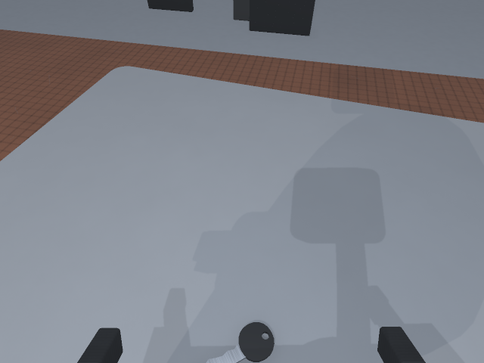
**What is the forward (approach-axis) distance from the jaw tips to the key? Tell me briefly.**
3.5 centimetres in the pointing direction.

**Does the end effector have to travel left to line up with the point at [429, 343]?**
No

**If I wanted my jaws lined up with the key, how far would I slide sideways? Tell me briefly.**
Probably 0.1 centimetres right.

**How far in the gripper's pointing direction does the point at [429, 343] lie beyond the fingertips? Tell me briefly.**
That'd be 3.9 centimetres.

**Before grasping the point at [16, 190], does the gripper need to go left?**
Yes

